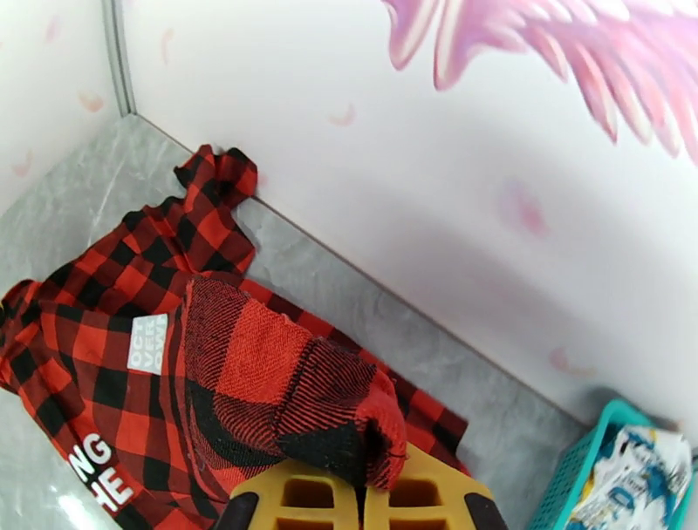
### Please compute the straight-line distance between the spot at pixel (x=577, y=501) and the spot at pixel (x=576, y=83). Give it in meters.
0.362 metres

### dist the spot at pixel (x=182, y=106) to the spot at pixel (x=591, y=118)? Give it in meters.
0.556 metres

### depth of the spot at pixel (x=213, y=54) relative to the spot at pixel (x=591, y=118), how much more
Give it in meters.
0.180 metres

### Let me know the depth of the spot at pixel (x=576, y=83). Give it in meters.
0.196 metres

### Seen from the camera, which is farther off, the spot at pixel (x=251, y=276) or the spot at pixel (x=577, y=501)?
the spot at pixel (x=251, y=276)

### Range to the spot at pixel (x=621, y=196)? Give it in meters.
0.224 metres

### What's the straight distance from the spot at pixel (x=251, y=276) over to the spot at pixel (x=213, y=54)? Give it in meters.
0.297 metres

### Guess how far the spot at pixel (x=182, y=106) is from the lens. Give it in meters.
0.498 metres

